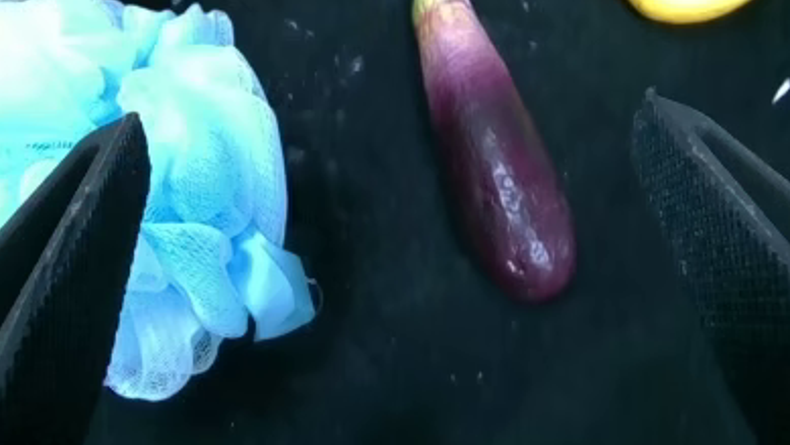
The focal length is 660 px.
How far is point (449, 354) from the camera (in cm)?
26.7
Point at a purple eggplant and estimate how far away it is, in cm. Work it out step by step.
Location: (514, 210)
Edges: (440, 146), (528, 115)
Apparent size = √((528 - 440)² + (146 - 115)²) = 93 px
True size ≈ 3.9 cm
Depth = focal length × true size / apparent size = 660 × 3.9 / 93 = 27.7 cm
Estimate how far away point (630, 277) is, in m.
0.29
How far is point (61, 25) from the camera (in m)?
0.18
